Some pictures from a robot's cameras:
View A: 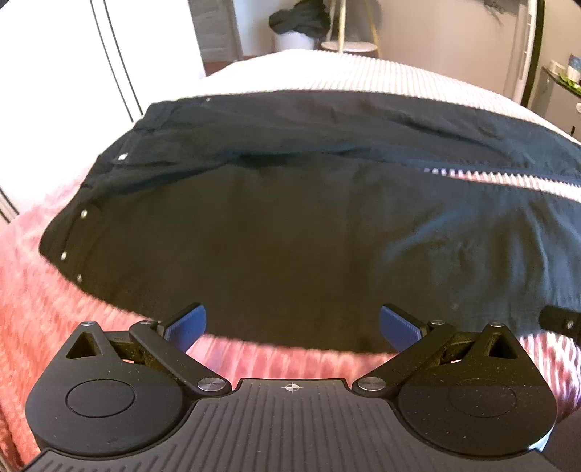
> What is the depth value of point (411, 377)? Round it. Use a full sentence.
Point (411, 377) has a depth from the camera of 7 cm.
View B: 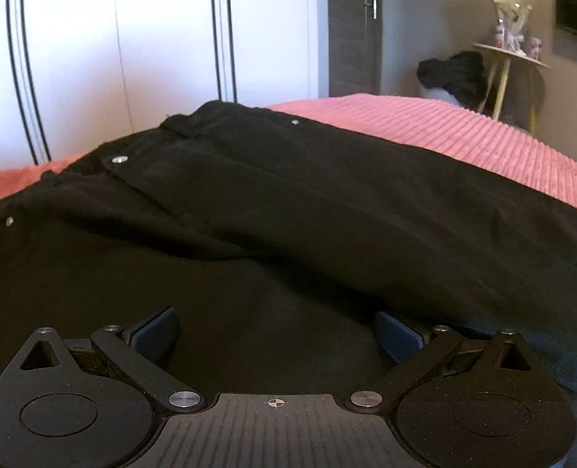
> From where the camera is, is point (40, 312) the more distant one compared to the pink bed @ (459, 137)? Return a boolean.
False
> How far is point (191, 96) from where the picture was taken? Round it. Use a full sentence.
Point (191, 96) sits 119 cm from the camera.
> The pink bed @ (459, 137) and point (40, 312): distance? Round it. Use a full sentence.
The estimated distance from point (40, 312) to the pink bed @ (459, 137) is 55 cm.
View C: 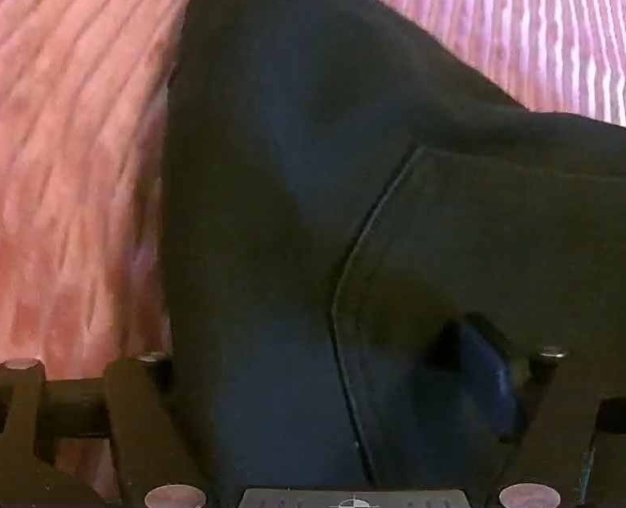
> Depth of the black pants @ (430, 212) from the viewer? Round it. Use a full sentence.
Seen from the camera, the black pants @ (430, 212) lie at a depth of 18 cm.
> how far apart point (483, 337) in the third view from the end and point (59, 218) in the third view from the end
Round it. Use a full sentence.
The distance separating point (483, 337) in the third view from the end and point (59, 218) in the third view from the end is roughly 47 cm.
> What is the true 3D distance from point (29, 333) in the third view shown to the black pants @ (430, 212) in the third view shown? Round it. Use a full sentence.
Measured in 3D, the distance from point (29, 333) in the third view shown to the black pants @ (430, 212) in the third view shown is 12 cm.
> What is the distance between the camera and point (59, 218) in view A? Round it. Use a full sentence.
From the lens, point (59, 218) in view A is about 30 cm away.
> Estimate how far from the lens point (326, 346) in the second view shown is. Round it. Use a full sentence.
The estimated depth of point (326, 346) in the second view shown from the camera is 14 cm.
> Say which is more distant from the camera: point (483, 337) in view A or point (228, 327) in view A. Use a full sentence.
Of point (483, 337) in view A and point (228, 327) in view A, the more remote from the camera is point (228, 327) in view A.
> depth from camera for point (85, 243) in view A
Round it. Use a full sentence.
Along the camera's viewing axis, point (85, 243) in view A is 28 cm out.
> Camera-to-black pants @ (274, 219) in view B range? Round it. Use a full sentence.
The range from the camera to the black pants @ (274, 219) in view B is 18 cm.
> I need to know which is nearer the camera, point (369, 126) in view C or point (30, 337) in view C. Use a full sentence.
Of point (369, 126) in view C and point (30, 337) in view C, nearest the camera position is point (30, 337) in view C.
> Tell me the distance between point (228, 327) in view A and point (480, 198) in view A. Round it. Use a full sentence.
The straight-line distance between point (228, 327) in view A and point (480, 198) in view A is 32 cm.
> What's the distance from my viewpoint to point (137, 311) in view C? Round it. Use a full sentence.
The camera is separated from point (137, 311) in view C by 17 cm.
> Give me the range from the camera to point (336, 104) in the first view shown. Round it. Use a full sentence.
The distance from the camera to point (336, 104) in the first view shown comes out to 44 cm.
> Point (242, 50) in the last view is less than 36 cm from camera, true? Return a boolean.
True
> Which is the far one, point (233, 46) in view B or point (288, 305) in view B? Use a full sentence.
Looking at point (233, 46) in view B and point (288, 305) in view B, the one further back is point (233, 46) in view B.
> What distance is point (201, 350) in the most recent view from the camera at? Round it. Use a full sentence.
The range from the camera to point (201, 350) in the most recent view is 14 cm.
